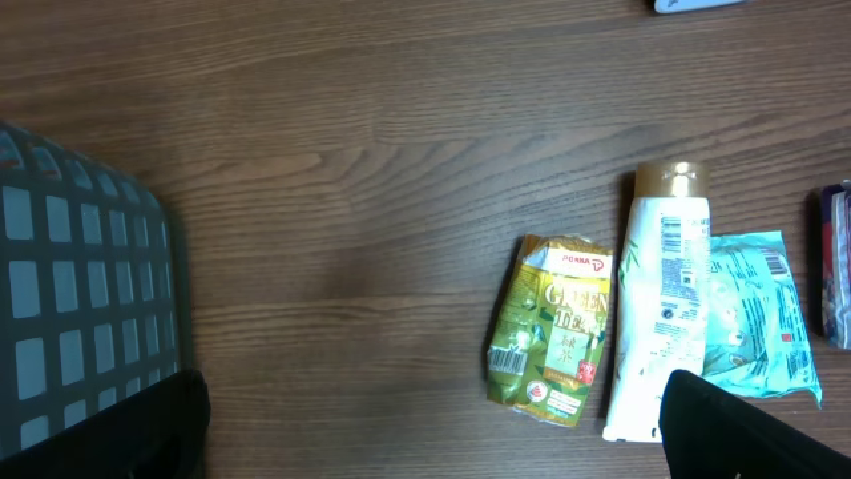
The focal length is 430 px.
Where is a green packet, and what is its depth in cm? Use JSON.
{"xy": [545, 351], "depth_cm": 31.0}
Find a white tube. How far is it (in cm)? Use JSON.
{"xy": [662, 273], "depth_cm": 30.9}
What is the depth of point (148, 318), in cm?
28.6
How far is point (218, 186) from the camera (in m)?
0.369
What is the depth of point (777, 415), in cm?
33.4
